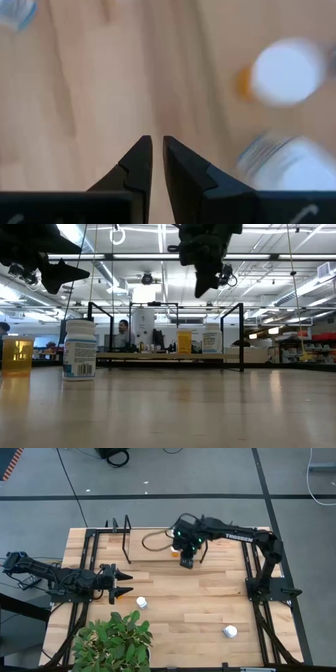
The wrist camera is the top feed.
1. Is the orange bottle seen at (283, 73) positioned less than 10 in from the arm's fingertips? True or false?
True.
